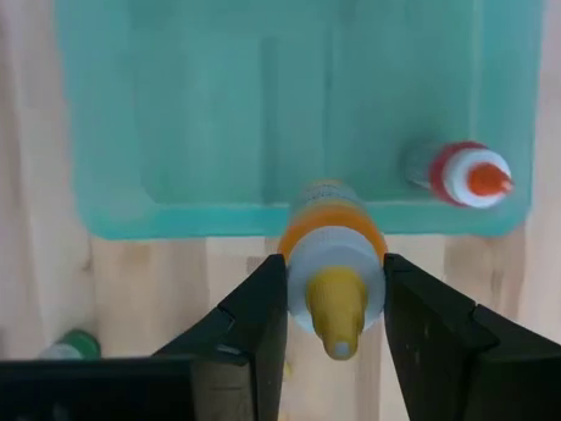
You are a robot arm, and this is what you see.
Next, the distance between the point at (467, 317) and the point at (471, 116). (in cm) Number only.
23.4

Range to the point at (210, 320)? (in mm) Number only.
70

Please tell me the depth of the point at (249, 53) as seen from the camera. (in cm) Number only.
27.1

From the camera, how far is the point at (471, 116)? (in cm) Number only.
26.4

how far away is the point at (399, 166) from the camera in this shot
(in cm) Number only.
27.5

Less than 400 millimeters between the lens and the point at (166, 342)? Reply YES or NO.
YES

